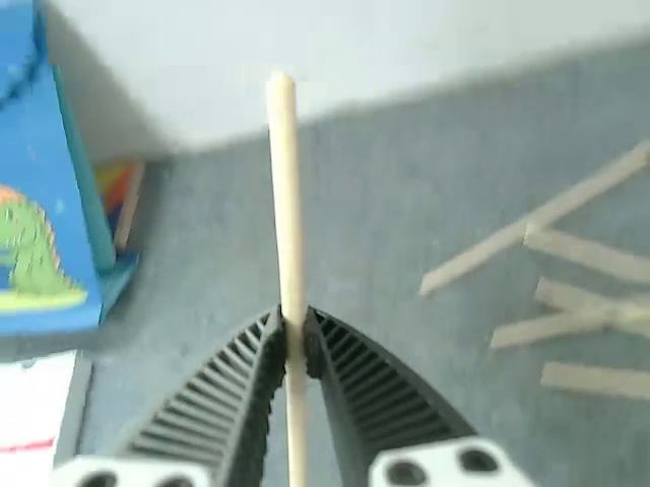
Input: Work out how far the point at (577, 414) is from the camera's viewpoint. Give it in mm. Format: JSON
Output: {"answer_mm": 298}
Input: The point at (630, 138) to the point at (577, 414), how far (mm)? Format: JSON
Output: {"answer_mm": 242}
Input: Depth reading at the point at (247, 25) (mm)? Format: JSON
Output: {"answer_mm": 423}
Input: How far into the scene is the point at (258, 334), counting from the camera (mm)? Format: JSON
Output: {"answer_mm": 122}
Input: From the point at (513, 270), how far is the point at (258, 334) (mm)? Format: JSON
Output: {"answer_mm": 289}
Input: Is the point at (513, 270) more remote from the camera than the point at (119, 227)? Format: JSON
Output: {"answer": false}
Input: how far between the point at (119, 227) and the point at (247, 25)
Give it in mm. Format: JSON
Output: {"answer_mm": 251}
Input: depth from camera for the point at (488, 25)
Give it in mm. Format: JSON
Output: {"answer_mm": 405}
